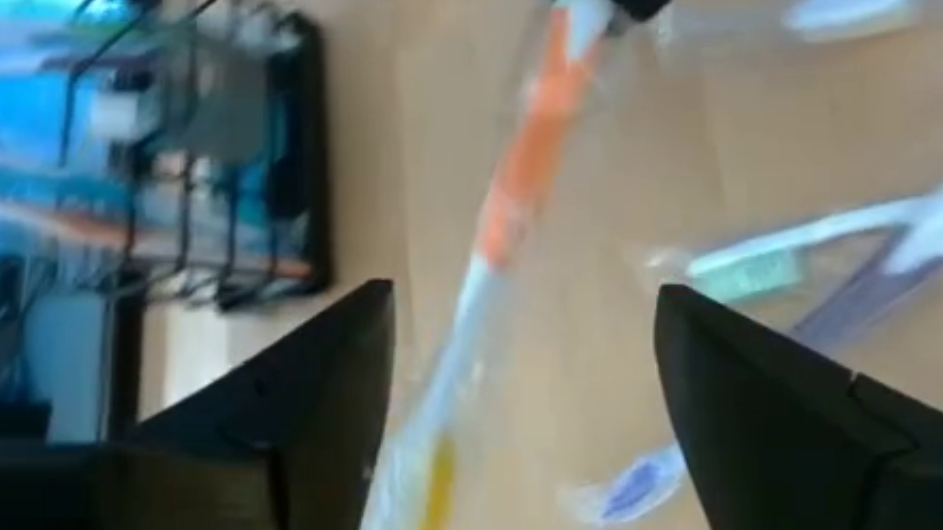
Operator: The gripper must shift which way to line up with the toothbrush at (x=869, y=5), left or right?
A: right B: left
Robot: A
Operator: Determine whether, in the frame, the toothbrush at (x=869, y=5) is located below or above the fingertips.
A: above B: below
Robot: A
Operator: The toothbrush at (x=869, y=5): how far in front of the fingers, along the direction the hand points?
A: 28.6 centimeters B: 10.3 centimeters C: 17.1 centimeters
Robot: B
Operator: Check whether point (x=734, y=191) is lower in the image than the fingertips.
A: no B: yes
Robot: A
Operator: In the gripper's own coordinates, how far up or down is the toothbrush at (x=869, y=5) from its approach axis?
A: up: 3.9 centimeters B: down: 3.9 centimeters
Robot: A
